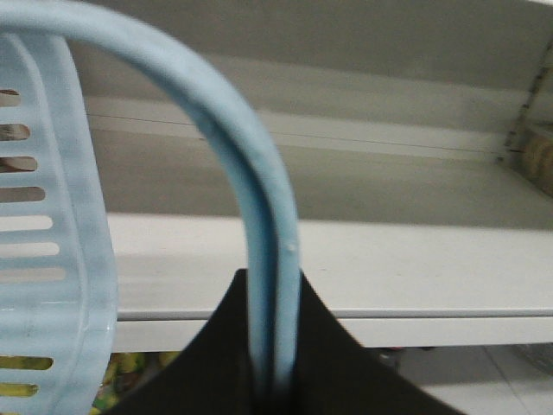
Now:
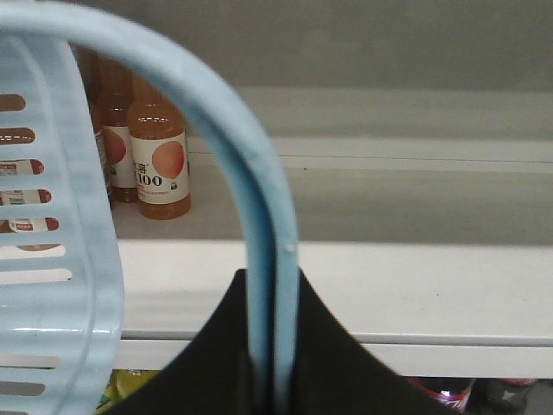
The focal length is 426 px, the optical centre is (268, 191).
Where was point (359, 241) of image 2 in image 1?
hidden
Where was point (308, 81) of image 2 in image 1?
[207, 48]
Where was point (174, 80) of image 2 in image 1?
moved
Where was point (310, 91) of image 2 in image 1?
[209, 59]
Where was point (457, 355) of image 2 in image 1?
hidden
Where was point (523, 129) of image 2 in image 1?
[406, 114]
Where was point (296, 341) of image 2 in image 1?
on the gripper
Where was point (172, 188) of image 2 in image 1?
hidden
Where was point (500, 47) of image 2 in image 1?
[392, 34]
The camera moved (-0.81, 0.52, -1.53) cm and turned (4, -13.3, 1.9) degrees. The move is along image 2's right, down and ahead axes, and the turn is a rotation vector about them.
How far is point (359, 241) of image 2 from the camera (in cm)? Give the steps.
Match in image 1: hidden, so can't triangulate
Depth by eye ≈ 47.9 cm
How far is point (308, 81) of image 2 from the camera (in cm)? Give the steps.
Match in image 1: (207, 48)
Lens distortion: small
Without the rotation = (207, 48) rotated by (-4, 13.3, -1.9) degrees = (303, 82)
Shift in x = 303 - 308 = -5 px, too small to triangulate
Depth by eye ≈ 61.0 cm
